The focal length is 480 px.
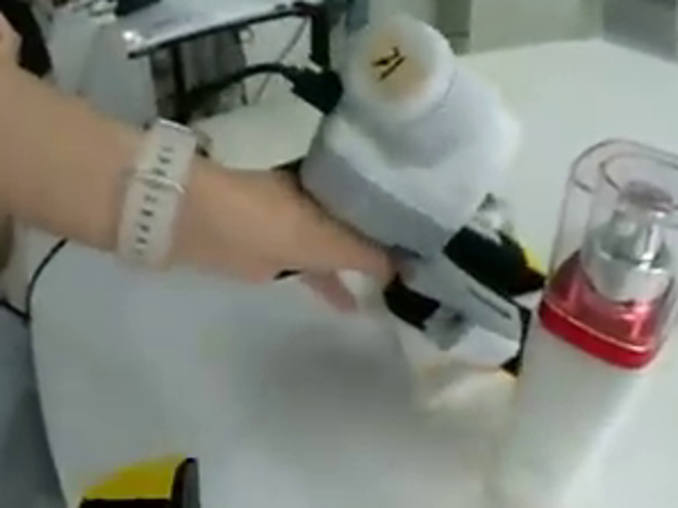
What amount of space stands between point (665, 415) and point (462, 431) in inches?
4.57

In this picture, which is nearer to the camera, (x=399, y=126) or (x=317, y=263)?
(x=399, y=126)

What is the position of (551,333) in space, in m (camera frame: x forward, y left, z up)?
(0.123, -0.058, -0.023)

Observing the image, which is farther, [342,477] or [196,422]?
[196,422]

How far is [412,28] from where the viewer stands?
5.73 inches

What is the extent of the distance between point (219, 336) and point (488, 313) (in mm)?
175

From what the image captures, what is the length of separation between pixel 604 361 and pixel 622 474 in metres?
0.131

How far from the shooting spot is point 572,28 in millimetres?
2098

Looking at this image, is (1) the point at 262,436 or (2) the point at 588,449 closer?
(2) the point at 588,449

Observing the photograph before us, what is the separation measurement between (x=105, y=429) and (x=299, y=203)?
7.23 inches

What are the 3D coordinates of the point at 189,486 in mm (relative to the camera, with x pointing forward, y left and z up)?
(103, 39, -54)

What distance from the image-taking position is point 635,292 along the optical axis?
106mm

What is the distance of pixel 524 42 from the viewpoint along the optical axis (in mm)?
2445

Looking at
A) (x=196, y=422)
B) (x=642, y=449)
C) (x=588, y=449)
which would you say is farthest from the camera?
(x=196, y=422)

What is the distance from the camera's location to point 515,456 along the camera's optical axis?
0.168 meters

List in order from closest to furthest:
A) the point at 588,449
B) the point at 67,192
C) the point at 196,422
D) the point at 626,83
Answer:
the point at 588,449 → the point at 67,192 → the point at 196,422 → the point at 626,83

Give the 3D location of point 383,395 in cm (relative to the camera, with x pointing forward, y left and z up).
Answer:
(25.4, -2.2, -7.6)

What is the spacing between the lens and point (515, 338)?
0.206m

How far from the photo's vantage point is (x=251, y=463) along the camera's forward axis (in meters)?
0.228

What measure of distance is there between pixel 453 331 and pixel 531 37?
2706mm

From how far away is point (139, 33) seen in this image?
541mm

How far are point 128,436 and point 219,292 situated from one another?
0.399ft

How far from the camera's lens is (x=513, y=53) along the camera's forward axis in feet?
2.632
